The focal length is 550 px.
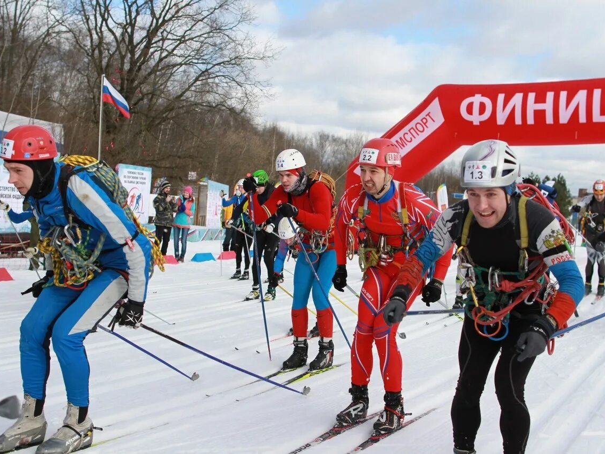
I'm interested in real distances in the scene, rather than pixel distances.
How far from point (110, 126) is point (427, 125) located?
20293 mm

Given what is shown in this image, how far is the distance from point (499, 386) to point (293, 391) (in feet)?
7.49

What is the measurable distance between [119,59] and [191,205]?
1608cm

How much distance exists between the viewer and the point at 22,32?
101 feet

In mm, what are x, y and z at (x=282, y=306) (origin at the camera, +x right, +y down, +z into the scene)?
(-322, 1264, 8778)

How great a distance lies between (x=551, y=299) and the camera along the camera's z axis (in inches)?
119

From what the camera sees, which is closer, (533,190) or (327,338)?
(533,190)

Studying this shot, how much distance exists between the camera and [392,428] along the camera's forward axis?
3.87 m

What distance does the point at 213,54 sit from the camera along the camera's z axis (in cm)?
2685

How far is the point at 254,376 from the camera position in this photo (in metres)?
4.70

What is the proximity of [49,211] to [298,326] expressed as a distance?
289cm

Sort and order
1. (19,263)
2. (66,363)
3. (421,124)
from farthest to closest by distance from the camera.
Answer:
(19,263), (421,124), (66,363)

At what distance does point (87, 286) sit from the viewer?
3568mm

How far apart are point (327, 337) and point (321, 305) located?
1.11 feet

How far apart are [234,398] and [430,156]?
6.68 meters

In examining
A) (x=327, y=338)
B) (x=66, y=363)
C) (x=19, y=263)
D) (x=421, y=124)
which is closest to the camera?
(x=66, y=363)

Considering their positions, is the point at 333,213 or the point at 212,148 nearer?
the point at 333,213

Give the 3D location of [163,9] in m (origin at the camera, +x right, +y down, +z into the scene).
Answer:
(-6.70, -10.47, 26.55)

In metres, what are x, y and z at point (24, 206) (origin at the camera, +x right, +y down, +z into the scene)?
(-1.81, -0.14, 3.61)

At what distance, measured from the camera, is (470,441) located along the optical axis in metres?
3.14

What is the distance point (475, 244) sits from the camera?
3034 mm

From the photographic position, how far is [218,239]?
2068 cm

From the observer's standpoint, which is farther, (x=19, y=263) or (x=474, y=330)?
(x=19, y=263)
